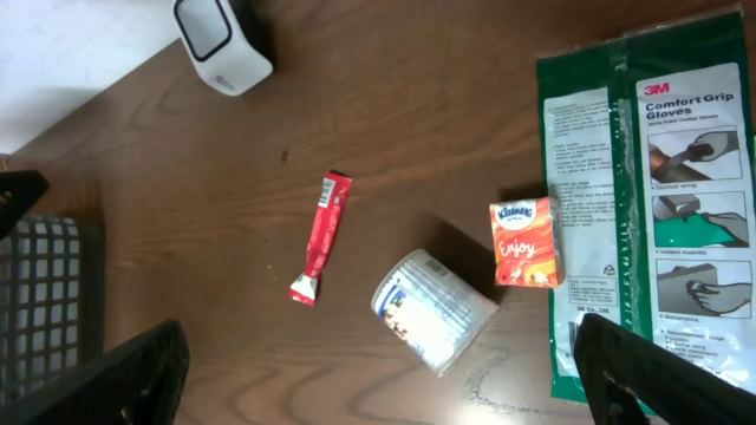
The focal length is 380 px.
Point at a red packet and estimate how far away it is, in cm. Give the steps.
Pixel: (337, 183)
Opposite edges: (300, 301), (339, 175)
Size in pixels = √((339 - 300)² + (301 - 175)²) = 132 px
Physical size ≈ 15.4 cm
Depth = focal length × physical size / size in pixels = 380 × 15.4 / 132 = 44.3 cm
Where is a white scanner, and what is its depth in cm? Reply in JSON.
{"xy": [219, 23], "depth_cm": 47.2}
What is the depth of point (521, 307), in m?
0.348
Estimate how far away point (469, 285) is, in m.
0.335
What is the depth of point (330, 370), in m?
0.441
